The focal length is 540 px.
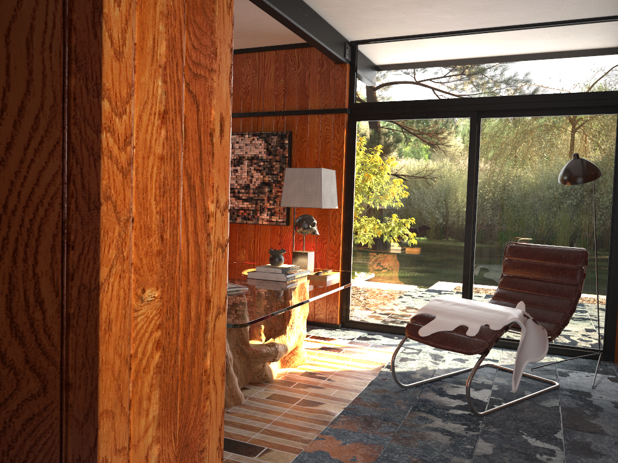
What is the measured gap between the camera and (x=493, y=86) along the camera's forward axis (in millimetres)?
4313

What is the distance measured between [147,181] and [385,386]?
2.82m

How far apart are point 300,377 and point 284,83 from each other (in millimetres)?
2776

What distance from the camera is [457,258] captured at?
447cm

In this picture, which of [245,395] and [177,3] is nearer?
[177,3]

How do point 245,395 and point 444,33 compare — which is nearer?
point 245,395

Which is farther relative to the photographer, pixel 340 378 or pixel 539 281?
pixel 539 281

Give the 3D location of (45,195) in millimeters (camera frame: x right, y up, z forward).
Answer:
(-320, 44, 649)

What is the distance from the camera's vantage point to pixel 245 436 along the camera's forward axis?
2.56 metres

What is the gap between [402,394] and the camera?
10.5 feet

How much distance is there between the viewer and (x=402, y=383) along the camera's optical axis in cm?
339

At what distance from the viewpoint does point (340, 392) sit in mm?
3189

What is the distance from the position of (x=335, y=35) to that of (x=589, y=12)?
190cm

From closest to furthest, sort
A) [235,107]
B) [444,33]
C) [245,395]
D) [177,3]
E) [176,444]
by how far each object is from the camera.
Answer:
[177,3]
[176,444]
[245,395]
[444,33]
[235,107]

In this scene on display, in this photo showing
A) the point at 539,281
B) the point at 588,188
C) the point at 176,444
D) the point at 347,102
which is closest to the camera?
the point at 176,444

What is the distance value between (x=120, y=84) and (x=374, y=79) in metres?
4.19

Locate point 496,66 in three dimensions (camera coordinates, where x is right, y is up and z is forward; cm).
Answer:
(151, 132, 430)

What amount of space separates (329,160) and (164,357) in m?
4.05

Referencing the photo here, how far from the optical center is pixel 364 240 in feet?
15.7

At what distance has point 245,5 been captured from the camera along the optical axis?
3982 millimetres

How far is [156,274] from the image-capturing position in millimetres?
846

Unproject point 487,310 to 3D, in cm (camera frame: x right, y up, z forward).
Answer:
(104, -46, 310)

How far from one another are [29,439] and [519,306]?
11.5 ft
